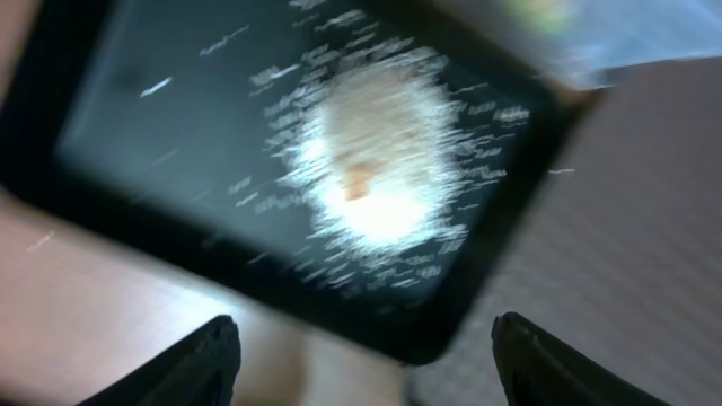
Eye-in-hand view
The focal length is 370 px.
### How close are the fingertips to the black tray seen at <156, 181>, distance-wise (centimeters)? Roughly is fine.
18

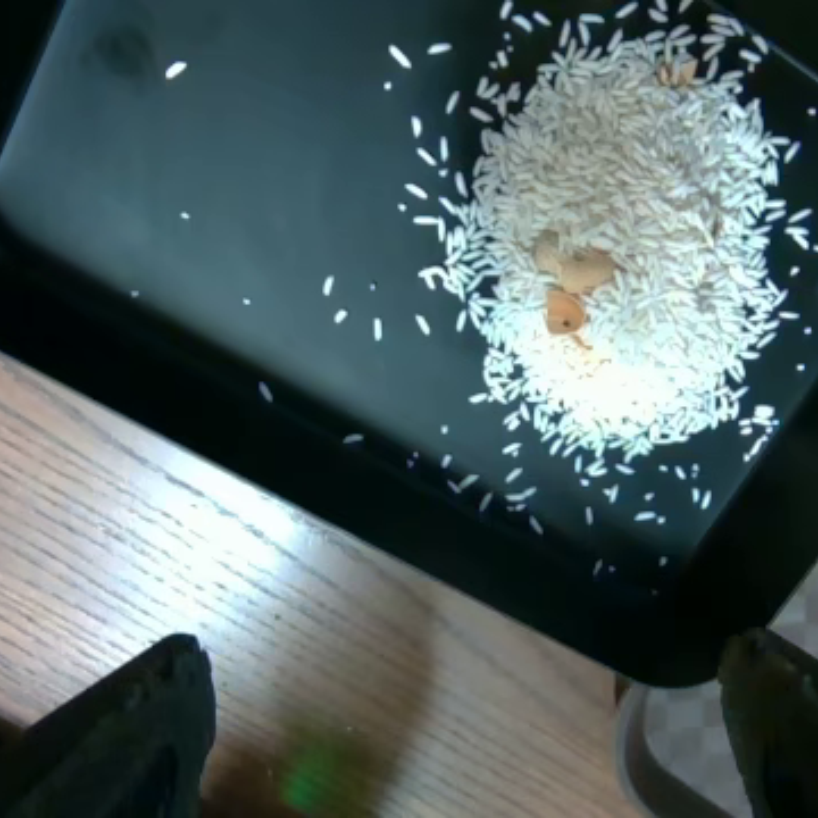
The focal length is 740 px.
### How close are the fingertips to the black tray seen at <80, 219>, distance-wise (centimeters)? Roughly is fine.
19

